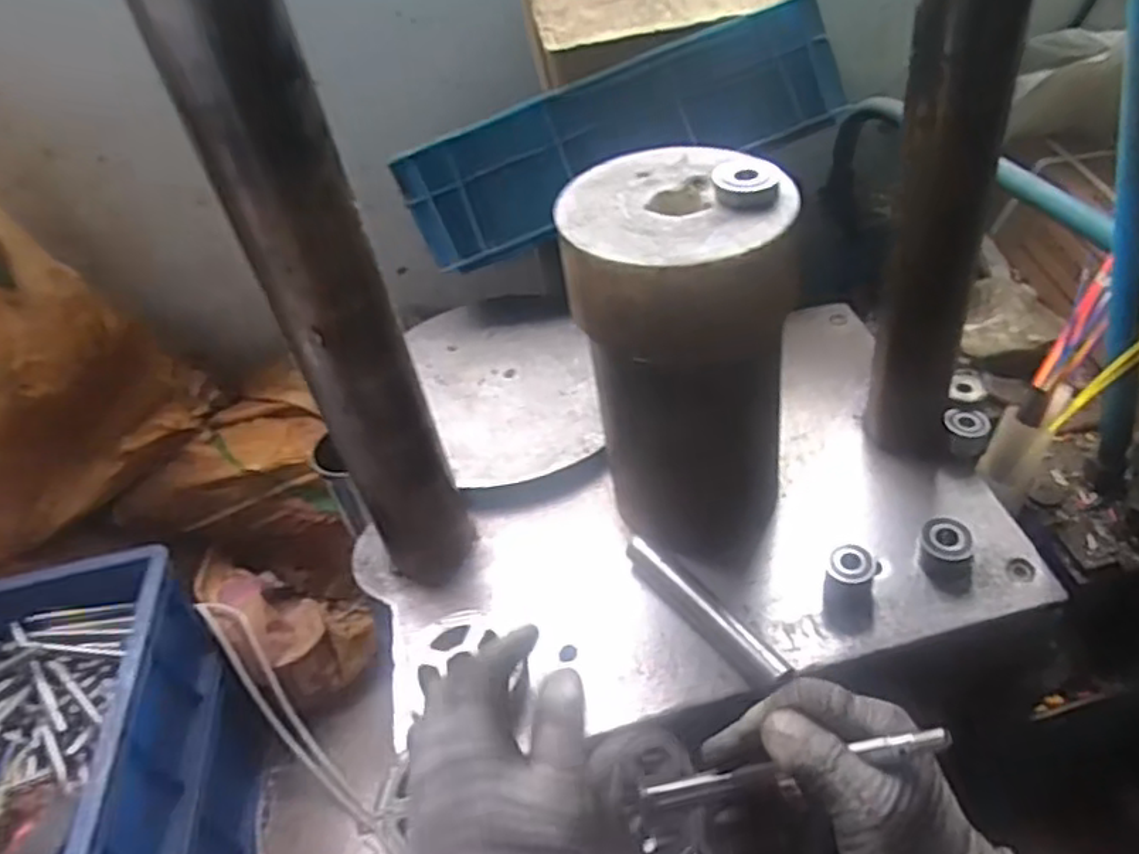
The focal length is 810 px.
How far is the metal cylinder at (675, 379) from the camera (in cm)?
55.7
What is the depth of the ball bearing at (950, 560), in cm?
58.3
